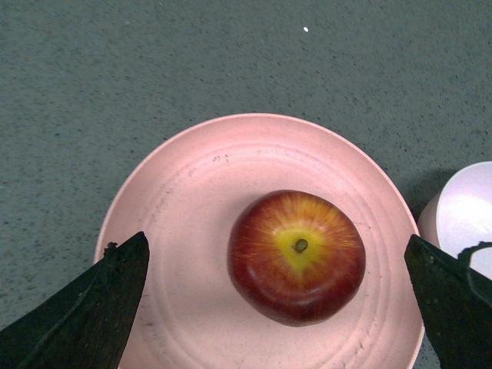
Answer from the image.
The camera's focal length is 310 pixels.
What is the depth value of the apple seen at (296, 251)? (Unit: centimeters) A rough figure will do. approximately 16 cm
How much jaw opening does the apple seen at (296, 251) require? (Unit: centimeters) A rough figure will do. approximately 8 cm
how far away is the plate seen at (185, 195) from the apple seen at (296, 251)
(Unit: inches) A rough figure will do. approximately 4 in
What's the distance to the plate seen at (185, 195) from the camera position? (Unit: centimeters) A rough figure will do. approximately 24 cm
